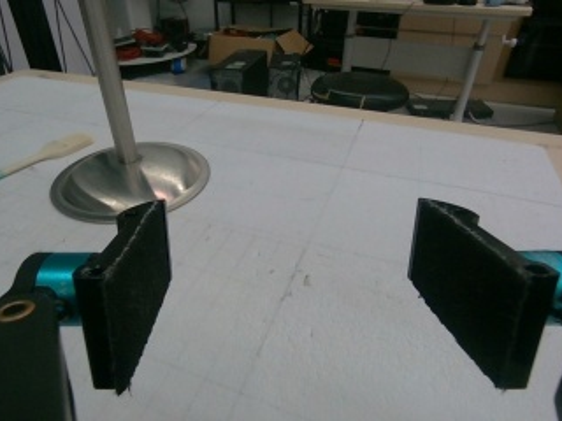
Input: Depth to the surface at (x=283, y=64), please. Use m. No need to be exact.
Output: 1.92m
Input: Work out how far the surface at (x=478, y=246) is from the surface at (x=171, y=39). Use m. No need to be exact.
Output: 3.37m
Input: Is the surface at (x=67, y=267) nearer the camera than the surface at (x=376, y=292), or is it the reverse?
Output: the surface at (x=67, y=267)
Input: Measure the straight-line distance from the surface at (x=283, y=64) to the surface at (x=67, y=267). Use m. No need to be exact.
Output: 1.99m
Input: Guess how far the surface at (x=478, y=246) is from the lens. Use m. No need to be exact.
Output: 0.08m
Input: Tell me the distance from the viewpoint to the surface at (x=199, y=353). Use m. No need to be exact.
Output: 0.21m
